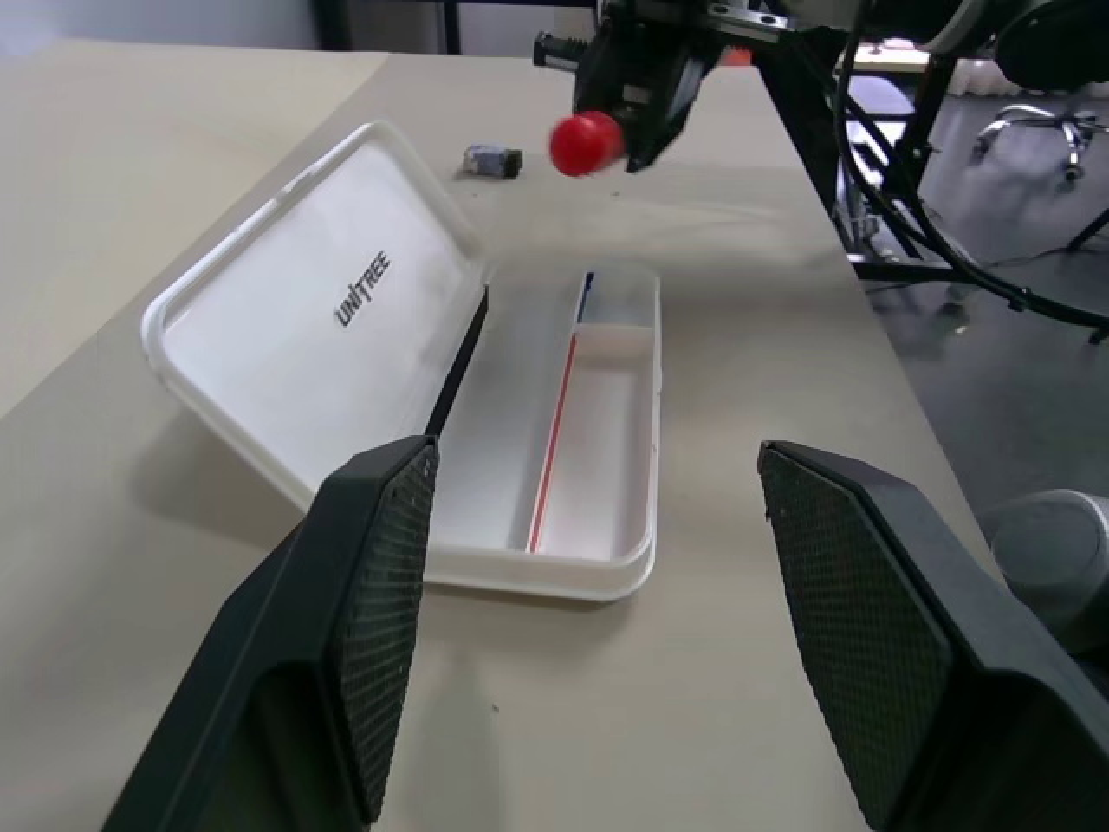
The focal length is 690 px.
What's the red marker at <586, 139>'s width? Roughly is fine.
Approximately 19mm.
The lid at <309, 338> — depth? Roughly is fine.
Approximately 224mm.
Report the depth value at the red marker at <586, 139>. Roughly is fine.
Approximately 227mm.
